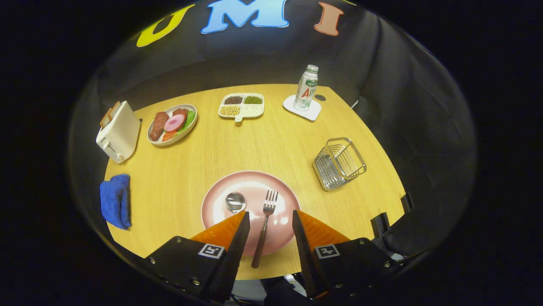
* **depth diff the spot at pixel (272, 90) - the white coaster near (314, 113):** 81 mm.
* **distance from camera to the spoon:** 250 mm.
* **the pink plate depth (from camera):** 293 mm.
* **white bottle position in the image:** (306, 88)
